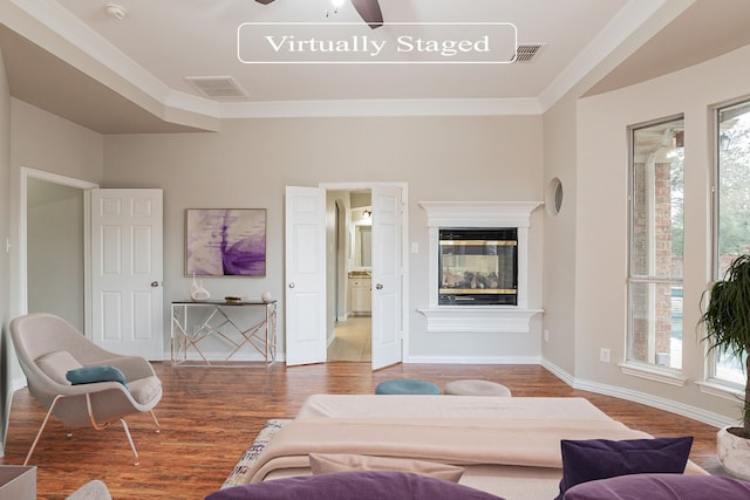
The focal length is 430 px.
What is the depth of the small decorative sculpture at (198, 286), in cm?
492.2
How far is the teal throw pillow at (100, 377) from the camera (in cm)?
263.3
